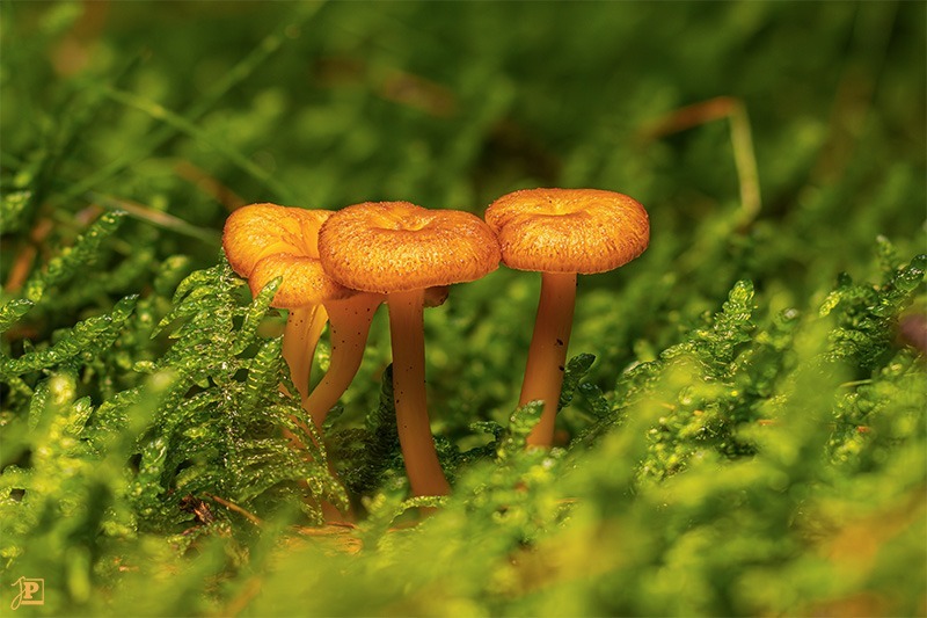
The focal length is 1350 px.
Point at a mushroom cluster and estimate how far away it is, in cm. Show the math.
Pixel: (421, 280)
Edges: (271, 304), (643, 248)
Size in the image = √((643 − 271)² + (304 − 248)²) = 376 px
Real size ≈ 4.0 cm
Depth = focal length × real size / size in the image = 1350 × 4.0 / 376 = 14.4 cm
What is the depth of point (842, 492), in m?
0.126
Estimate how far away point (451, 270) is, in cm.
13.3
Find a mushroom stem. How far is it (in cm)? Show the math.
Pixel: (413, 394)
Edges: (401, 292), (424, 494)
Size in the image = √((424 − 401)² + (494 − 292)²) = 203 px
Real size ≈ 2.2 cm
Depth = focal length × real size / size in the image = 1350 × 2.2 / 203 = 14.6 cm
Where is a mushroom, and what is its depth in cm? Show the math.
Pixel: (404, 281)
Edges: (400, 202), (425, 494)
Size in the image = √((425 − 400)² + (494 − 202)²) = 293 px
Real size ≈ 3.0 cm
Depth = focal length × real size / size in the image = 1350 × 3.0 / 293 = 13.8 cm
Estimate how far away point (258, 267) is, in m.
0.141
